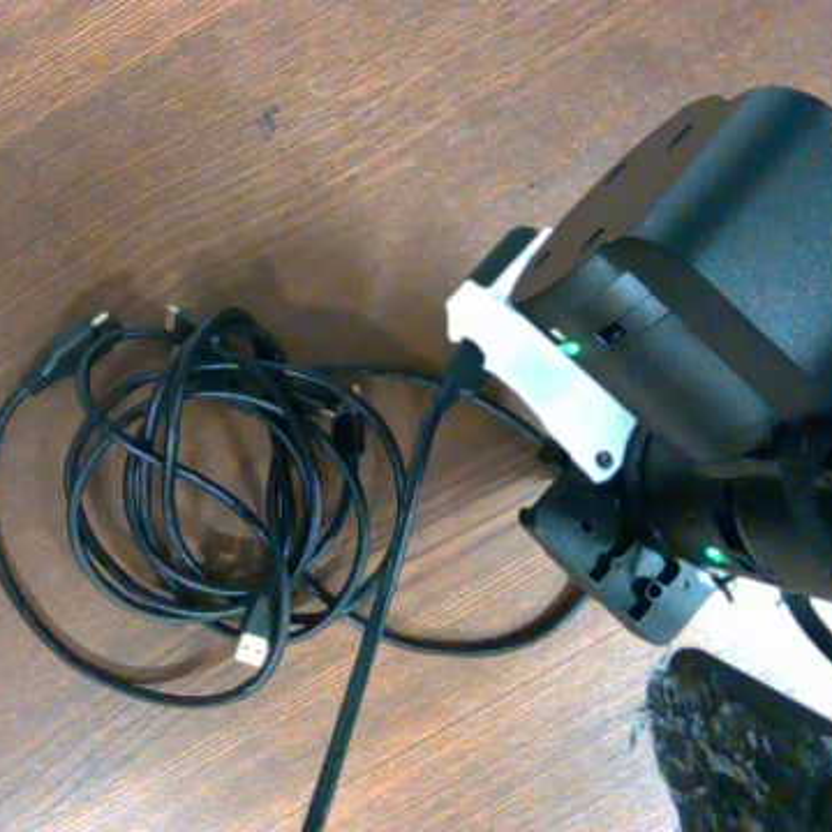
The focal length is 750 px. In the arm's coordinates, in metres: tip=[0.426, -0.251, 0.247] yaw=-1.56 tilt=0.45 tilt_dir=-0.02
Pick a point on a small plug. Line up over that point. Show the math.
Small plug: pixel (58, 366)
Where the gripper would land: (301, 490)
Error right in the picture ≈ -0.111 m
Error up in the picture ≈ 0.055 m
Picture right, in the arm's axes = (cos(yaw), sin(yaw)) = (cos(-1.56), sin(-1.56)) = (0.011, -1.000)
Picture up, in the arm's axes = (-sin(yaw), cos(yaw)) = (1.000, 0.011)
Move = error right * picture right + error up * picture up = -0.111 * (0.011, -1.000) + 0.055 * (1.000, 0.011) = (0.054, 0.112) m
Goal = tip + move = (0.426, -0.251) + (0.054, 0.112) = (0.480, -0.139) m
Distance to move = sqrt(0.054^2 + 0.112^2) = 0.124 m
Lined up to begin with (within 0.02 m)? 0.124 >= 0.02, so no
